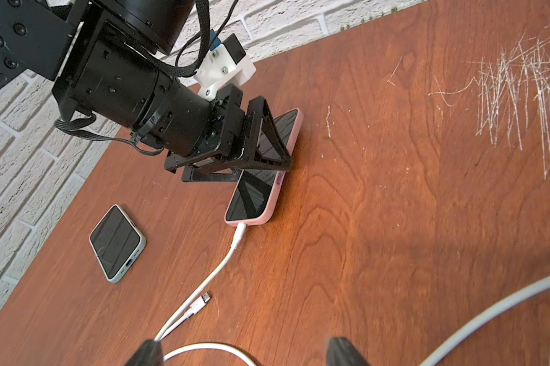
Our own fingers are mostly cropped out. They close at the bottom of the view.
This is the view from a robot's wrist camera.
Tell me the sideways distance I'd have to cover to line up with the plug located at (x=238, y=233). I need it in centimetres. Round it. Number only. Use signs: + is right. -1
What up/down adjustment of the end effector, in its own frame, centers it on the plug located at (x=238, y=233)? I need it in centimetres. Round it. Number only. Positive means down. 9
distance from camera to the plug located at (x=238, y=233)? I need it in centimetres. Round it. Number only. 31
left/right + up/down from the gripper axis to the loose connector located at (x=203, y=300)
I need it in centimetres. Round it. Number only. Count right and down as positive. (-5, 14)
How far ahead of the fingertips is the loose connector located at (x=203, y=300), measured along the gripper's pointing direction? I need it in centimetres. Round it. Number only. 16
